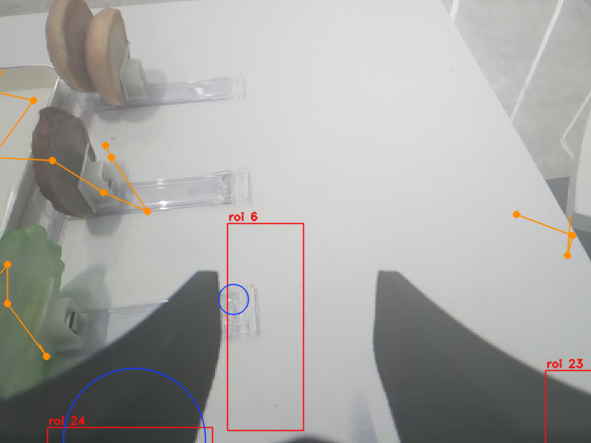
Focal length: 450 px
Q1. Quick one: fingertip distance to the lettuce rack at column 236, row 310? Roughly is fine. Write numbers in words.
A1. Two hundred thirty-four millimetres.

